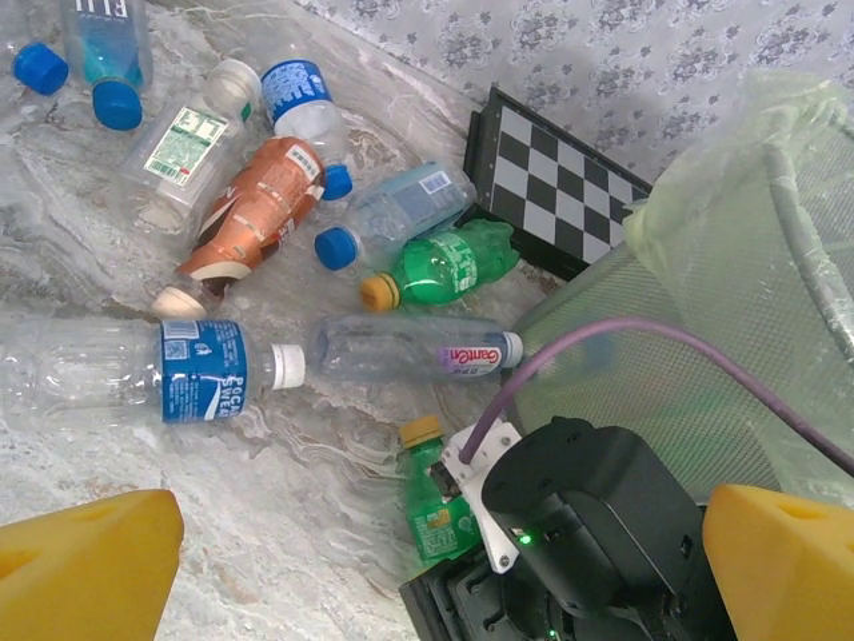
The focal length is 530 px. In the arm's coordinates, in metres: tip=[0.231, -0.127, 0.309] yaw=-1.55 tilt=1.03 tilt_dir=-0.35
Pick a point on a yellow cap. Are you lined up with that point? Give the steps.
Yellow cap: at (422, 430)
Going straight down, the gripper lands at: (195, 569)
Offset right in the image: about 0.146 m
Offset up in the image: about 0.102 m
Image right, in the arm's axes = (cos(yaw), sin(yaw)) = (cos(-1.55), sin(-1.55)) = (0.021, -1.000)
Image up, in the arm's axes = (-sin(yaw), cos(yaw)) = (1.000, 0.021)
Move = offset right * image right + offset up * image up = 0.146 * (0.021, -1.000) + 0.102 * (1.000, 0.021) = (0.105, -0.144) m
Goal = tip + move = (0.231, -0.127) + (0.105, -0.144) = (0.336, -0.271) m
Length of the move = sqrt(0.105^2 + (-0.144)^2) = 0.178 m
Lined up (within 0.02 m)? 0.178 >= 0.02, so no
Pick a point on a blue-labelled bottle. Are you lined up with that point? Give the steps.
Blue-labelled bottle: at (104, 32)
Going straight down, the gripper lands at: (195, 569)
Offset right in the image: about -0.137 m
Offset up in the image: about 0.342 m
Image right, in the arm's axes = (cos(yaw), sin(yaw)) = (cos(-1.55), sin(-1.55)) = (0.021, -1.000)
Image up, in the arm's axes = (-sin(yaw), cos(yaw)) = (1.000, 0.021)
Move = offset right * image right + offset up * image up = -0.137 * (0.021, -1.000) + 0.342 * (1.000, 0.021) = (0.339, 0.144) m
Goal = tip + move = (0.231, -0.127) + (0.339, 0.144) = (0.570, 0.017) m
Length of the move = sqrt(0.339^2 + 0.144^2) = 0.368 m
Lined up (within 0.02 m)? 0.368 >= 0.02, so no
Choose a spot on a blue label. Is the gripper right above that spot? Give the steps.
Blue label: at (206, 367)
Going straight down, the gripper lands at: (195, 569)
Offset right in the image: about -0.023 m (measured in the arm's xy plane; from this camera angle, the point appears right of the landing spot)
Offset up in the image: about 0.104 m
Image right, in the arm's axes = (cos(yaw), sin(yaw)) = (cos(-1.55), sin(-1.55)) = (0.021, -1.000)
Image up, in the arm's axes = (-sin(yaw), cos(yaw)) = (1.000, 0.021)
Move = offset right * image right + offset up * image up = -0.023 * (0.021, -1.000) + 0.104 * (1.000, 0.021) = (0.104, 0.025) m
Goal = tip + move = (0.231, -0.127) + (0.104, 0.025) = (0.335, -0.102) m
Length of the move = sqrt(0.104^2 + 0.025^2) = 0.107 m
Lined up (within 0.02 m)? 0.107 >= 0.02, so no
